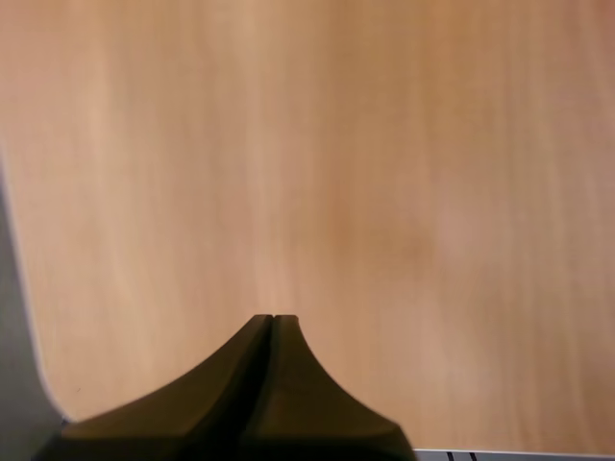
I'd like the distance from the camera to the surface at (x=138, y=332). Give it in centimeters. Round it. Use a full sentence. The estimated depth of the surface at (x=138, y=332) from the camera is 22 cm.
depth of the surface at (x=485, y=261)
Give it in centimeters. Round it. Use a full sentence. From the lens, the surface at (x=485, y=261) is about 18 cm away.
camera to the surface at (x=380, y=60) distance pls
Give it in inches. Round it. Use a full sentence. The range from the camera to the surface at (x=380, y=60) is 7 in.
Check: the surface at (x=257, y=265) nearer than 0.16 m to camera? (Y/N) N
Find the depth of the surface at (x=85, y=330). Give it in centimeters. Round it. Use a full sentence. Seen from the camera, the surface at (x=85, y=330) lies at a depth of 23 cm.
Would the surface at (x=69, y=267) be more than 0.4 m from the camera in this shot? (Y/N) N
